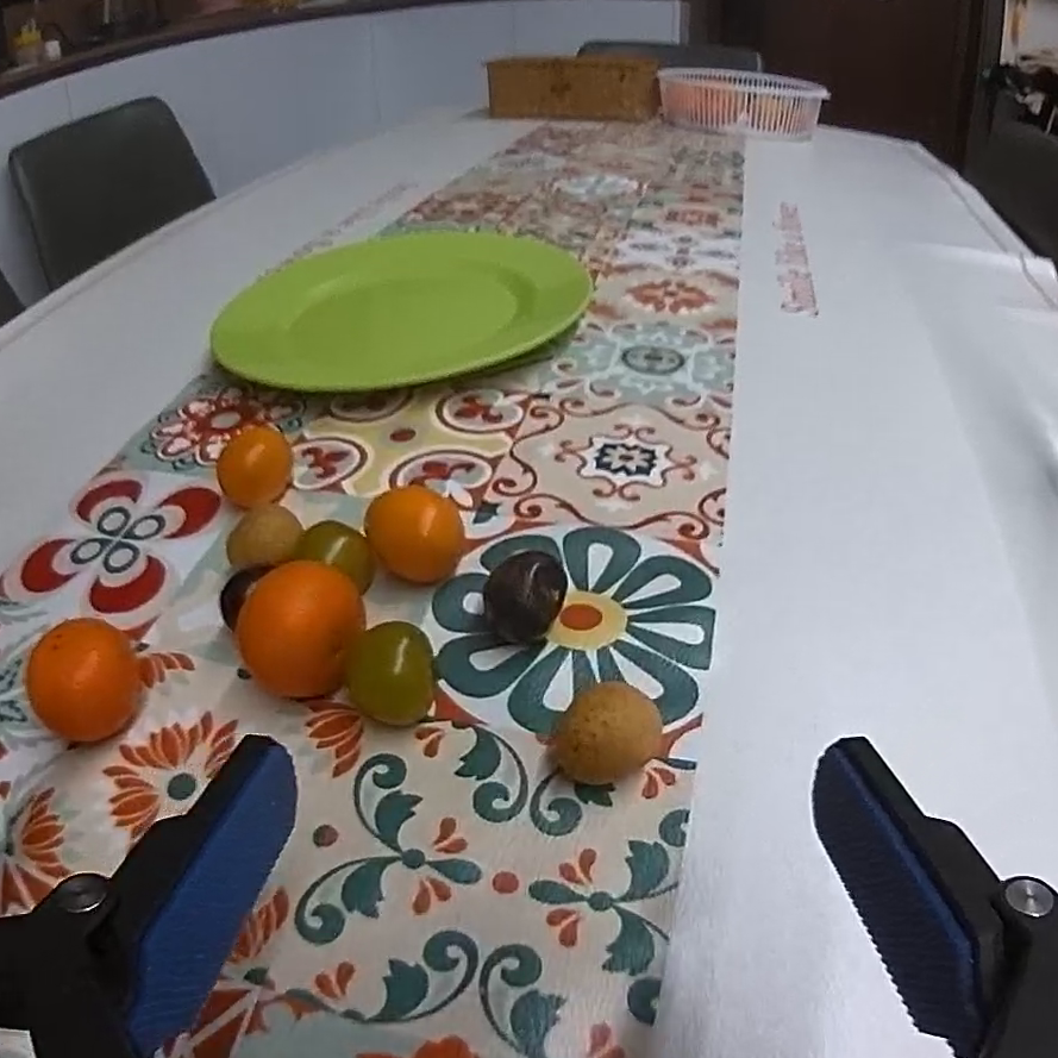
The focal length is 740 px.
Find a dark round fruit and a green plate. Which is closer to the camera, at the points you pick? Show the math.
Dark round fruit: pixel (527, 587), depth ≈ 21.7 cm
Green plate: pixel (414, 307), depth ≈ 41.6 cm
Compare the depths: 21.7 < 41.6
Closer to the camera: dark round fruit
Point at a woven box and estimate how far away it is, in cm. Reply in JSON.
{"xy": [527, 87], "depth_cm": 97.2}
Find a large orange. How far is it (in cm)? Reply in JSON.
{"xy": [295, 630], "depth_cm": 19.1}
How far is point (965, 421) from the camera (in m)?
0.33
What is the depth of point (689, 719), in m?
0.21
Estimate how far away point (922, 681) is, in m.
0.21
